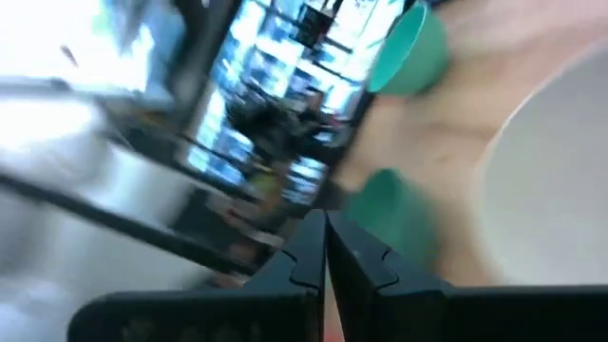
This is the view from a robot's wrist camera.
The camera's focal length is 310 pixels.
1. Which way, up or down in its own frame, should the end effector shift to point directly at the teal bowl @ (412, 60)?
up
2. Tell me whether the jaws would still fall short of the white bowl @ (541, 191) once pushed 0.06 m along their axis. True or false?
true
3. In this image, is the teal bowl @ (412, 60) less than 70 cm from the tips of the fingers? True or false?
true
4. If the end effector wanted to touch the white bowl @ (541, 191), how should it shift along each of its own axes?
5.7 in right / 1.1 in down / 3.3 in forward
